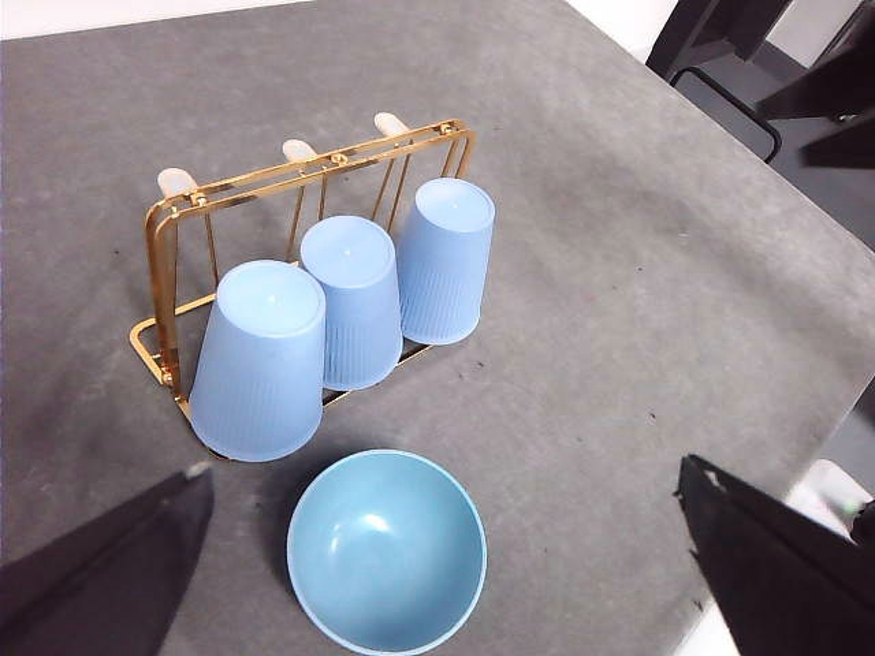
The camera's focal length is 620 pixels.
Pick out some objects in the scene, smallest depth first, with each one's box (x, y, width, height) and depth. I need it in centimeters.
- light blue plastic cup: [190, 260, 135, 202], 34.9 cm
- light blue plastic cup: [301, 216, 102, 175], 37.6 cm
- light blue bowl: [287, 450, 200, 206], 41.9 cm
- light blue plastic cup: [398, 178, 97, 166], 42.8 cm
- gold metal cup rack: [129, 113, 347, 308], 47.0 cm

